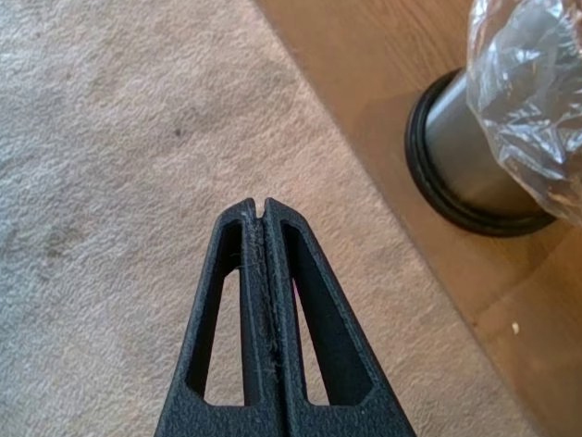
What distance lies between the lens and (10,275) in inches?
26.34

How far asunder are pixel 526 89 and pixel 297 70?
0.349 metres

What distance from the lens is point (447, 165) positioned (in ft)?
2.499

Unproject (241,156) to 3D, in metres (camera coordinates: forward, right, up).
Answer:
(0.765, -0.063, 0.075)

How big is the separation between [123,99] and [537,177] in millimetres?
488

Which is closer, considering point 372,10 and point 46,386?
point 46,386

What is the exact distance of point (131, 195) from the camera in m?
0.724

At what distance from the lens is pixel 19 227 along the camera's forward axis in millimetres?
688

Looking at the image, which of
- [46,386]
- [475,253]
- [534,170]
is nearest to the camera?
[534,170]

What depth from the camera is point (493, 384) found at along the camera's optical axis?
0.734m

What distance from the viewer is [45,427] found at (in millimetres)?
628

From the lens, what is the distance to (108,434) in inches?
25.14

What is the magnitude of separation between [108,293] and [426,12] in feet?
1.888

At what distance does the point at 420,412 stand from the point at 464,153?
0.299 metres

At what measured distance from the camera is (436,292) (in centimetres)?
75.6

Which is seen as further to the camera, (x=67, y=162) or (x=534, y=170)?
(x=67, y=162)

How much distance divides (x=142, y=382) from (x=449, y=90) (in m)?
0.497

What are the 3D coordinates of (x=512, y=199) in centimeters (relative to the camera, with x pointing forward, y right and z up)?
(74.6, 25.3, 2.0)

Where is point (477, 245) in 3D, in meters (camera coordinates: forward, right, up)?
(0.786, 0.227, -0.036)

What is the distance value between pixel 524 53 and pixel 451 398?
390mm

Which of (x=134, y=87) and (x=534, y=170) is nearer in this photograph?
(x=534, y=170)

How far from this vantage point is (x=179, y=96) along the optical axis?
0.776m

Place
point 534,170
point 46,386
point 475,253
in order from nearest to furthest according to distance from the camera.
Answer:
point 534,170 < point 46,386 < point 475,253
